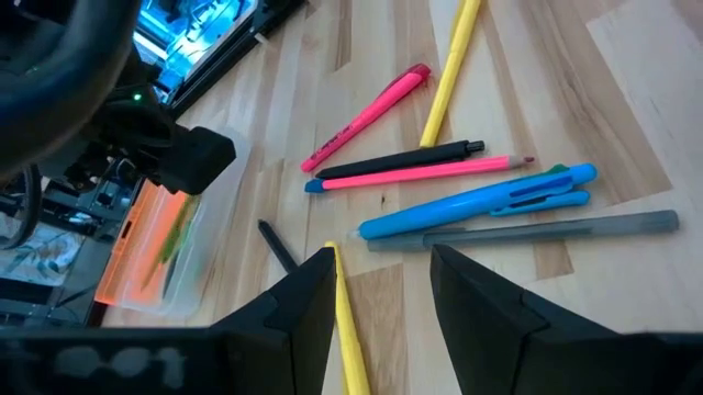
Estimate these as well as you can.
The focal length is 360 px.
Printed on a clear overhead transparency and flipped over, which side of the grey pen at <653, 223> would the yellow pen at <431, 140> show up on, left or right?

right

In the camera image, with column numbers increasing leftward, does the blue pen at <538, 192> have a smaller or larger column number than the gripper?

smaller

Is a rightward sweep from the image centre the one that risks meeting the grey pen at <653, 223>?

yes

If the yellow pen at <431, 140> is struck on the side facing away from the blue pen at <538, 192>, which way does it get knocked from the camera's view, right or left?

right

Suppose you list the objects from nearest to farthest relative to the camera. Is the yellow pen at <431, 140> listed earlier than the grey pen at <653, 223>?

no

